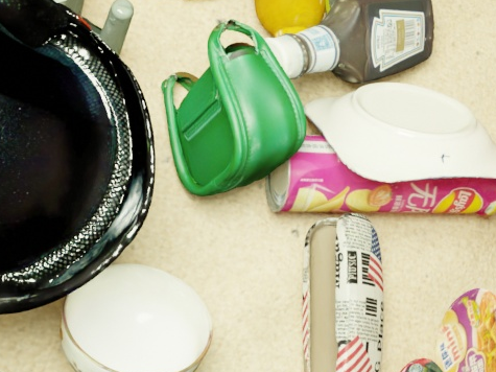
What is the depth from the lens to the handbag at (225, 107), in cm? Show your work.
Opposite edges: (213, 29), (277, 167)
Real size across the line of sight ≈ 12.5 cm
Size in pixels = √((277 - 213)² + (167 - 29)²) = 152 px
Focal length ≈ 960 px
Distance from the camera = focal length × real size / size in pixels = 960 × 12.5 / 152 = 78.9 cm
